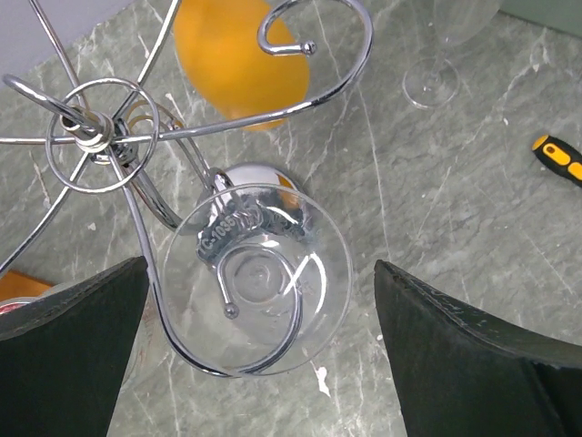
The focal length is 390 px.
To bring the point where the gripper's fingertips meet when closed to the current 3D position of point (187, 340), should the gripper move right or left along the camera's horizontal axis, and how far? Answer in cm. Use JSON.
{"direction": "left", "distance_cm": 2.6}

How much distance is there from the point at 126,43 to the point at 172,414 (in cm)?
50.9

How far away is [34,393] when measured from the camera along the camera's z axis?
0.079 meters

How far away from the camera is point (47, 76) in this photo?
0.566 m

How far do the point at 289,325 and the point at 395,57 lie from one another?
1.475 ft

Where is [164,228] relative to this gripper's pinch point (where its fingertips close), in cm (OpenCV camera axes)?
(-15.5, -0.6, 36.0)

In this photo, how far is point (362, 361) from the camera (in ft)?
1.489

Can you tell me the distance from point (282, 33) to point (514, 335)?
0.248 m

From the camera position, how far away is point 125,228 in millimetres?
516

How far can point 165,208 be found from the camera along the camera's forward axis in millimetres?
220

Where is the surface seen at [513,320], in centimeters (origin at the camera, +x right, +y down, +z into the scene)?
(24.5, 11.2, 43.9)

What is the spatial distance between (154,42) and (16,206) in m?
0.306

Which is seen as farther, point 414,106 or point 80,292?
point 414,106

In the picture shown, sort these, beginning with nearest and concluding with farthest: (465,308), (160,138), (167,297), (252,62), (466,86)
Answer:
(465,308) < (167,297) < (160,138) < (252,62) < (466,86)

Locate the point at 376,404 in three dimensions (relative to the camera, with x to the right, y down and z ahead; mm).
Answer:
(96, 211, 446)

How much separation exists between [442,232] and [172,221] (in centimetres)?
33.8

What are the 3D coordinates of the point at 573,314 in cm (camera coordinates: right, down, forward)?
(30.5, 10.4, 43.2)

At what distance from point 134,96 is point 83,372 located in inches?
5.14

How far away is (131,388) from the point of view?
0.485 m

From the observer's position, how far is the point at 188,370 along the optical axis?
18.86 inches

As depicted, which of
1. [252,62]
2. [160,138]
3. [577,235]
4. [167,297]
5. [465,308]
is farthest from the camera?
[577,235]

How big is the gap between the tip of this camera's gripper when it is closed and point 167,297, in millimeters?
37

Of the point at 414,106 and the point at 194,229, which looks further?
the point at 414,106

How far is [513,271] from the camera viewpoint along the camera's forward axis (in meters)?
0.446

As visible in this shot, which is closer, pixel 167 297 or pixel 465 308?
pixel 465 308

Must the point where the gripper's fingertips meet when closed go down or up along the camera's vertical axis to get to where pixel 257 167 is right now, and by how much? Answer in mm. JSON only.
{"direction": "up", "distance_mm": 81}

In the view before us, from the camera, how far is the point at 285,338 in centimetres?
14.1
